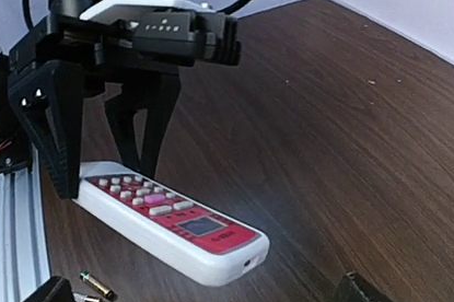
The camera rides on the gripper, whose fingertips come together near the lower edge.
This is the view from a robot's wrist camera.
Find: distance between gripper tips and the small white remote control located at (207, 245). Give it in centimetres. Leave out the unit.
6.8
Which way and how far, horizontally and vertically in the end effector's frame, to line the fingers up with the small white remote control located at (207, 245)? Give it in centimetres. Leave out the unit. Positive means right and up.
(0.2, -3.6)
